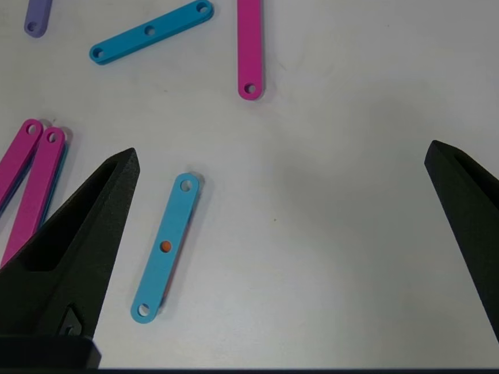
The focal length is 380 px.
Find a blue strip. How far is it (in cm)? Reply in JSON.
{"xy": [194, 14], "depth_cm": 32.6}
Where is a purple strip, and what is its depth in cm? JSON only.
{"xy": [37, 10], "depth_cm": 34.7}
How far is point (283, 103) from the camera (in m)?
0.313
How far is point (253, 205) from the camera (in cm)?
30.1
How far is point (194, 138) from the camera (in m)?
0.317
